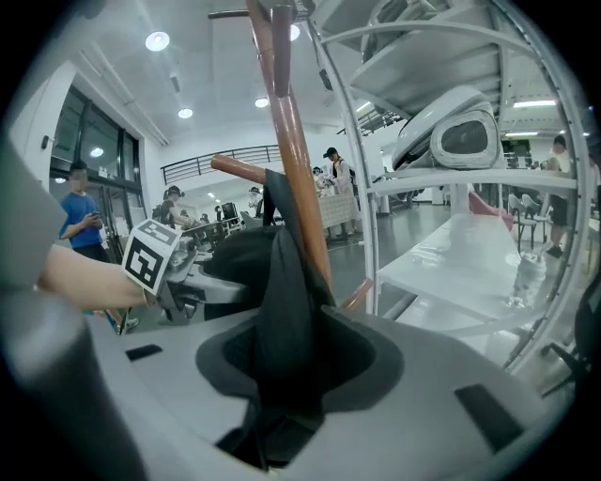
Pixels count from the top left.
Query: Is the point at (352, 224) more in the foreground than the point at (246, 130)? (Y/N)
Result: Y
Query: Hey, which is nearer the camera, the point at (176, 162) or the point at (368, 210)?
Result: point at (368, 210)
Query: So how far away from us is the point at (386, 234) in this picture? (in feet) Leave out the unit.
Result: 6.8
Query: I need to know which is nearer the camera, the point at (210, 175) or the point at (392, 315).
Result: point at (392, 315)
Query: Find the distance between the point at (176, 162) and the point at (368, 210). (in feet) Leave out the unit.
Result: 20.6
